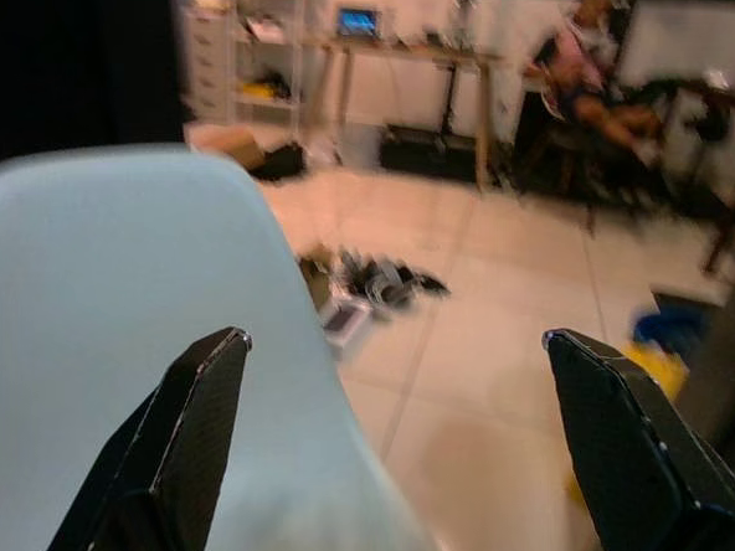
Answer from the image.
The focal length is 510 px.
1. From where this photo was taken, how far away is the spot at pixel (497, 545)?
97 cm.
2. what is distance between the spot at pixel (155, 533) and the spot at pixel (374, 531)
54 cm.
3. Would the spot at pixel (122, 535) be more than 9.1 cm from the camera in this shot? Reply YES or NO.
NO.
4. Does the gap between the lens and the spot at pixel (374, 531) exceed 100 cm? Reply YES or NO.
NO.
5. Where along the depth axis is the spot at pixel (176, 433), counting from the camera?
7 cm.
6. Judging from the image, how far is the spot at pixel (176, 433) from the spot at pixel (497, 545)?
106 cm.
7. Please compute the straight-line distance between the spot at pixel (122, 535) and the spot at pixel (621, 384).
8 cm.
